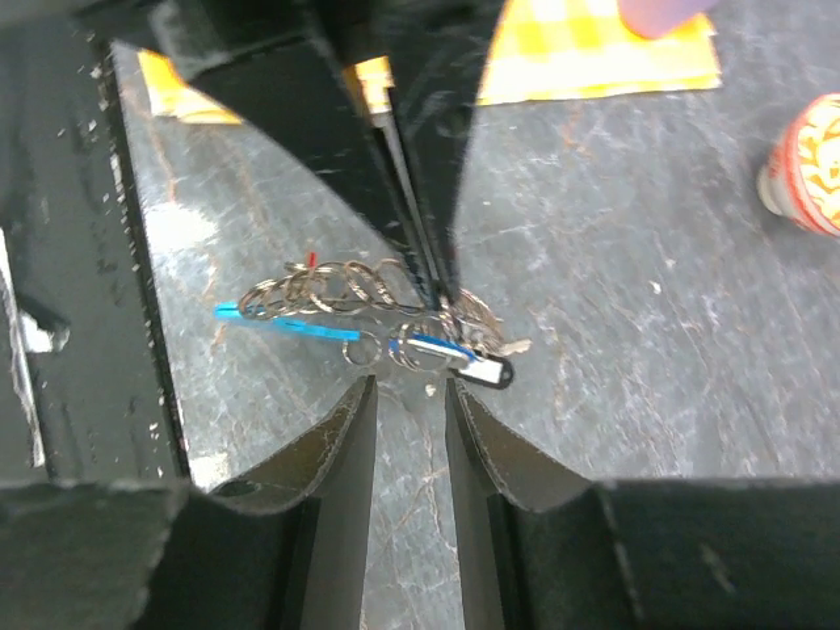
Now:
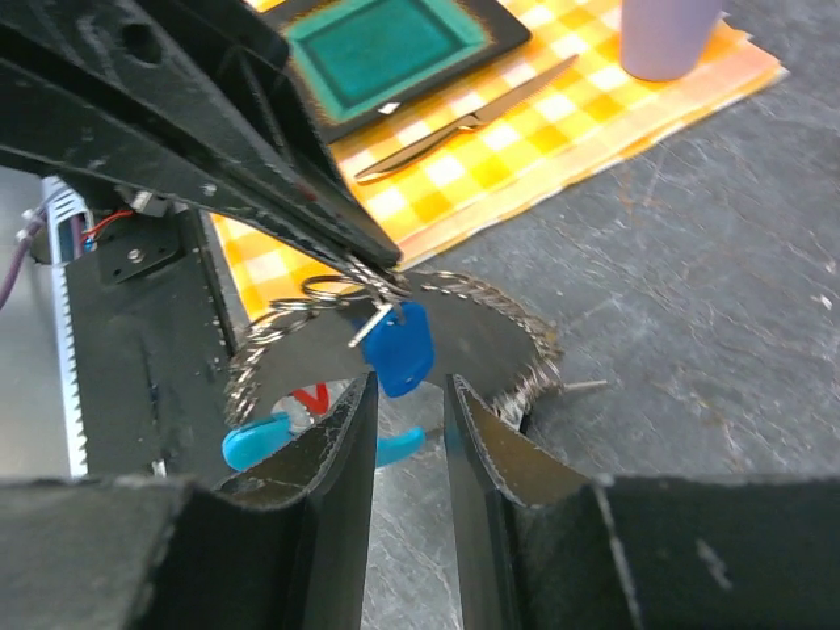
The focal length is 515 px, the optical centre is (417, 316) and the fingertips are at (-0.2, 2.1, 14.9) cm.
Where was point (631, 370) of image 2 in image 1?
[517, 294]
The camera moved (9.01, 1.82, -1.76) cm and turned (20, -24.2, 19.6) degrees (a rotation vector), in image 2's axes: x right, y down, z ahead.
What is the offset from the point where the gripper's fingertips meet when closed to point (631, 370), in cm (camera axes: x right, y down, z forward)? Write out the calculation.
Match in image 1: (517, 294)
Lens distortion: small
Corrected for the turn = (517, 294) rotated by (-20, 24.2, -19.6) degrees = (805, 407)
Shift in x = 805 - 631 = 174 px
Pixels from centre = 805 - 417 = 388 px
Depth = (focal length * move right - pixels from centre * move ahead) / shift = (515 * 9.01 - 388 * (-1.76)) / 174 = (4640.15 - (-682.88)) / 174 = 5323.03 / 174 = 30.6 cm
Right of the camera = (x - centre x) * depth / focal length = (631 - 417) * 30.6 / 515 = 12.7 cm
Down from the camera = (y - centre y) * depth / focal length = (370 - 316) * 30.6 / 515 = 3.2 cm
Offset = (right, down, depth) - fingertips = (12.7, 3.2, 30.6) - (-0.2, 2.1, 14.9) = (12.9, 1.1, 15.7) cm
Is that point where the fingertips would close? no
